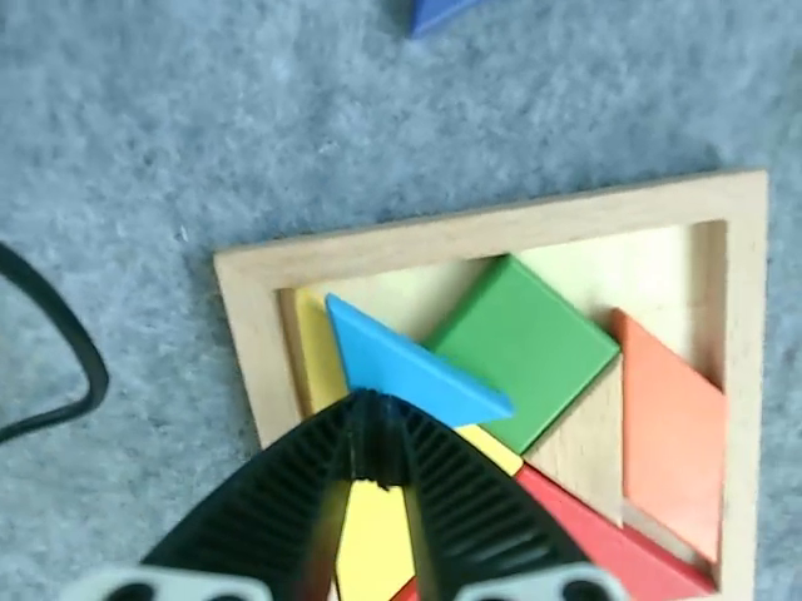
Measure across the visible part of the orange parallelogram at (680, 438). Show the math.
True size ≈ 2.5 cm
Edge pixels: (623, 443), (724, 436)
Apparent size = √((724 - 623)² + (443 - 436)²) = 101 px
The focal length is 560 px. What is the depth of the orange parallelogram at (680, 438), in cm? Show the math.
Depth = focal length × true size / apparent size = 560 × 2.5 / 101 = 13.9 cm
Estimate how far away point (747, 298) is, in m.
0.128
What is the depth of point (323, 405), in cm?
13.0
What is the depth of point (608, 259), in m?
0.130
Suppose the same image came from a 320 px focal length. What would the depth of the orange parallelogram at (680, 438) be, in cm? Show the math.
Depth = focal length × true size / apparent size = 320 × 2.5 / 101 = 7.9 cm
